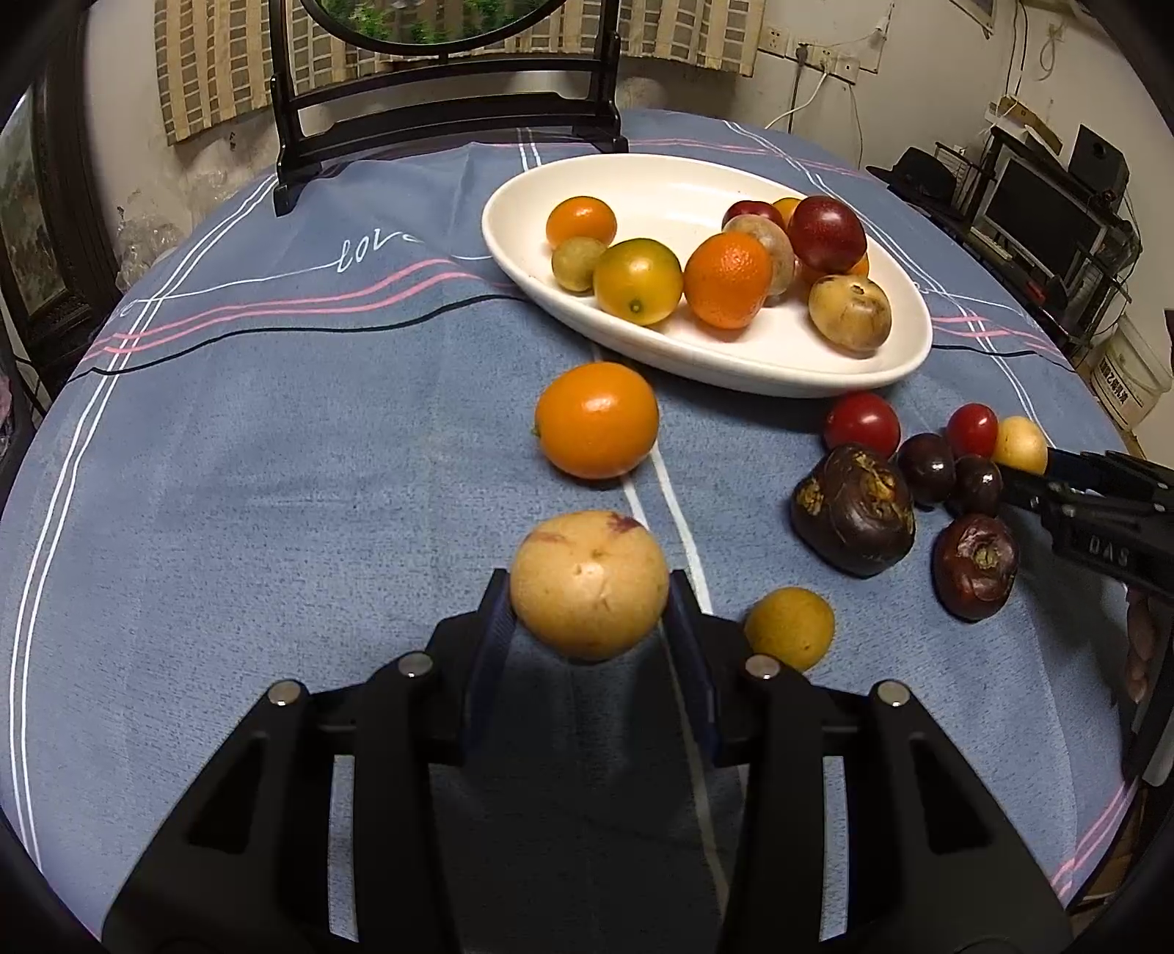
Operator: Which way must the small yellow fruit @ x=792, y=621 move to reach the orange @ x=596, y=419, left or right?
Options: left | right
Robot: left
Operator: The orange @ x=596, y=419 doesn't move. Which direction in the frame, up or down, does the small yellow fruit @ x=792, y=621 have to travel to reach it?
Options: up | down
Robot: up
Operator: quick depth q: does the white plate @ x=670, y=200 need to go farther from the cam or closer to the cam to get to the orange @ x=596, y=419?
Options: farther | closer
Robot: closer
